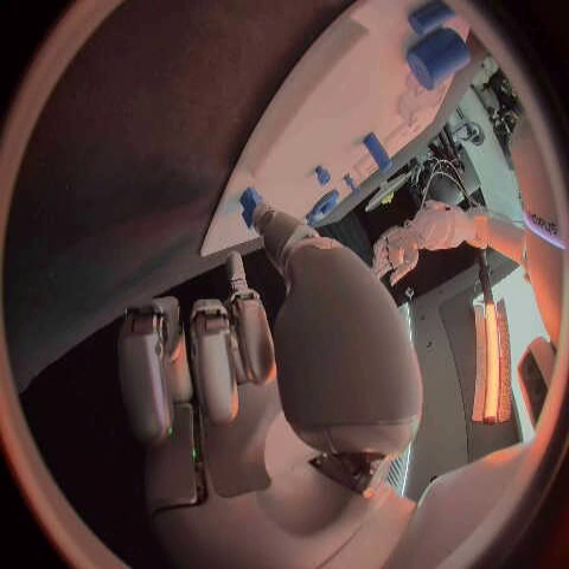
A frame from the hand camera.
**In this picture, how far from the camera is pixel <205, 154>?
(A) 35 mm (B) 84 mm (C) 54 mm (D) 131 mm**
(B)

**Range to pixel <227, 110>?
(A) 109 mm (B) 67 mm**
(B)

**Does pixel <181, 235> fall at a range of less than 70 mm from the camera?
(A) No (B) Yes**
(A)

**What's the depth to pixel <203, 229>?
(A) 643 mm (B) 247 mm (C) 398 mm (D) 153 mm**
(D)

**How far away does pixel <187, 238> sit from the point where this was shot?
(A) 295 mm (B) 147 mm**
(B)

**the depth at pixel <165, 202>?
(A) 91 mm (B) 371 mm (C) 184 mm (D) 748 mm**
(A)

